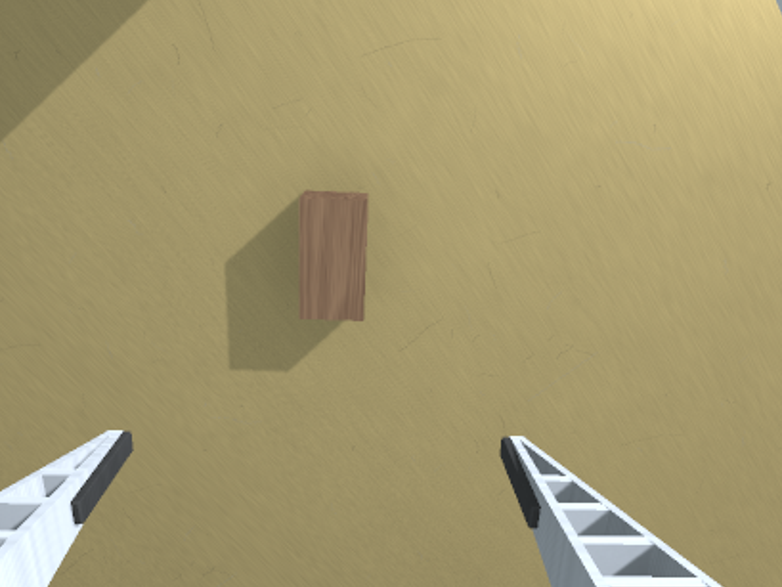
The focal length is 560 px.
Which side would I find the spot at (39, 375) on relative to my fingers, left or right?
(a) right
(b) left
b
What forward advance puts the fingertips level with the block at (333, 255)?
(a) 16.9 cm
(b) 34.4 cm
a
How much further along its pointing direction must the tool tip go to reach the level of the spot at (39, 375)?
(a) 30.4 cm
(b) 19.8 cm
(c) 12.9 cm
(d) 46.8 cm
b
